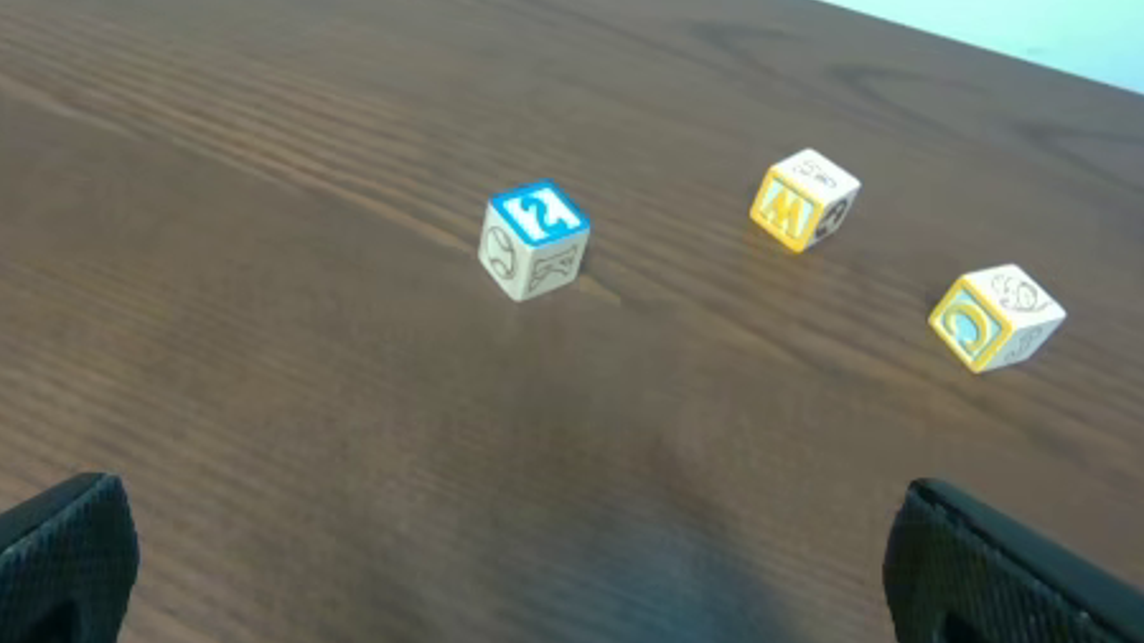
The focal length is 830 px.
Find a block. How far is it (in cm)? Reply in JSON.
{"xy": [535, 230], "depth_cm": 30.3}
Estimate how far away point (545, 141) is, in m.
0.40
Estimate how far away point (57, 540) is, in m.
0.08
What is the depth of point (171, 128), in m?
0.36
